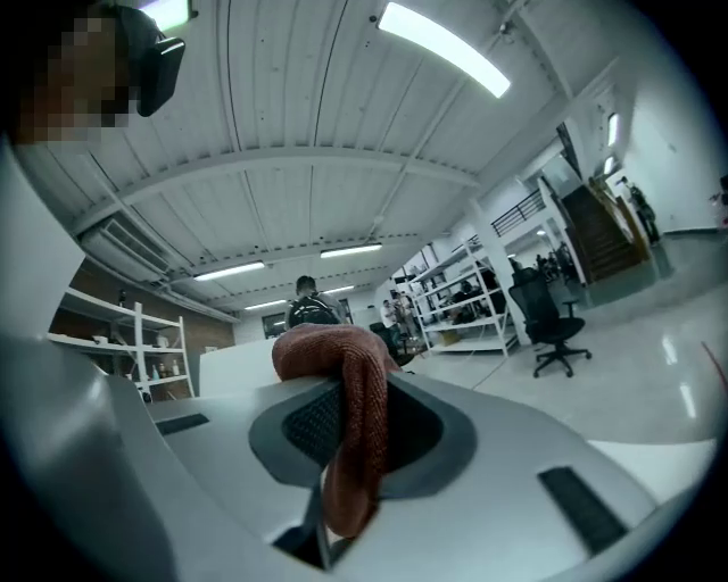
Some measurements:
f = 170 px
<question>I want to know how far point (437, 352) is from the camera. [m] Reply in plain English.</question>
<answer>Looking through the camera, point (437, 352) is about 3.63 metres away.</answer>
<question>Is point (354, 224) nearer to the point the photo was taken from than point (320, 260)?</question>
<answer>yes</answer>
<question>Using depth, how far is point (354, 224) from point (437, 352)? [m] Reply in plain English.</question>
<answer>Going straight from point (354, 224) to point (437, 352) covers 3.31 metres.</answer>
